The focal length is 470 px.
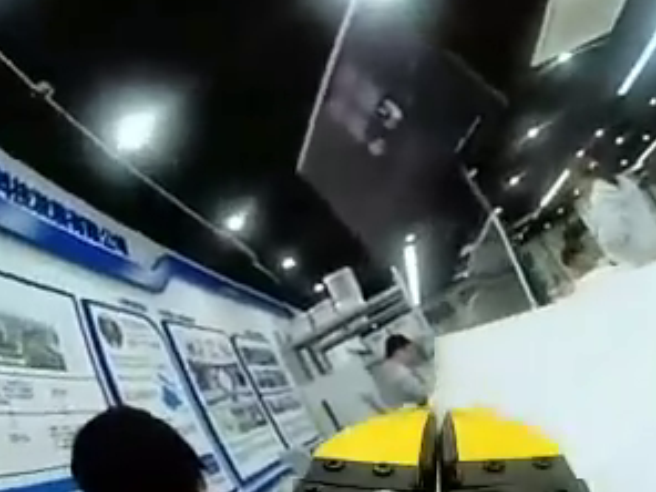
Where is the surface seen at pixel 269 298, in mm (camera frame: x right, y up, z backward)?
(-632, -551, -4935)

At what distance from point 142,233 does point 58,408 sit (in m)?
1.74

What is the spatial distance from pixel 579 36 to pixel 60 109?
351.5cm

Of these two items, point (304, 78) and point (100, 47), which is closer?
point (100, 47)

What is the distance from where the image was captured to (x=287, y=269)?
16.424ft

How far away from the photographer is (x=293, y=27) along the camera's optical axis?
2.37 meters

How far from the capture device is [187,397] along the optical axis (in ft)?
8.09

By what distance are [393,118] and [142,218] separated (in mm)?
2656

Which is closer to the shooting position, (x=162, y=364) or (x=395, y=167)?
(x=395, y=167)

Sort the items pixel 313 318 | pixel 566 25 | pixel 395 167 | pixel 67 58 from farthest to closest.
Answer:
pixel 313 318
pixel 566 25
pixel 67 58
pixel 395 167

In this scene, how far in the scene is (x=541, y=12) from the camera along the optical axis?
2591 mm

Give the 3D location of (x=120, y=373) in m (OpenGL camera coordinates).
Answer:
(-0.994, -0.599, -1.997)

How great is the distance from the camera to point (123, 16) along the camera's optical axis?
192.7cm

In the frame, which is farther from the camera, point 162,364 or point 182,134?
point 182,134

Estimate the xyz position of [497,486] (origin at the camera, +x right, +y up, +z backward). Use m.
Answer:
(0.028, -0.045, -0.074)

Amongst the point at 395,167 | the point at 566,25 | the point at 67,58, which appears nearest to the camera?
the point at 395,167

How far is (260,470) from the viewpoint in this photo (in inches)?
106.44

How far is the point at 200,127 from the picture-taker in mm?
2819

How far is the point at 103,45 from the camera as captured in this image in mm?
2018

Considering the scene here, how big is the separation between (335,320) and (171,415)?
9.038ft

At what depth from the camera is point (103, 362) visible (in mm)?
1914

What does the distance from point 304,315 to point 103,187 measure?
279.1 cm

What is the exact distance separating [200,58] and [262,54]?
35.8 cm
